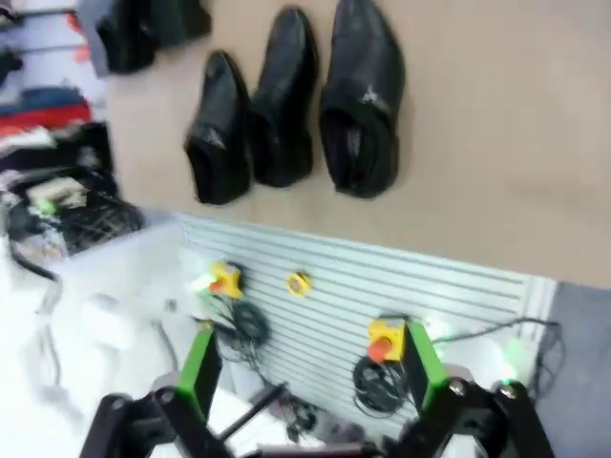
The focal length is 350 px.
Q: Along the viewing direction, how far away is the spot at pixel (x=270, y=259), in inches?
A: 34.5 in.
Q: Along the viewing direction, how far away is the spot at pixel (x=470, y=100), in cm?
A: It's 36.7 cm away.
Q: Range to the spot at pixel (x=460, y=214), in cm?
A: About 42.4 cm.
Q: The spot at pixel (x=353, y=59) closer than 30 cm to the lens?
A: No
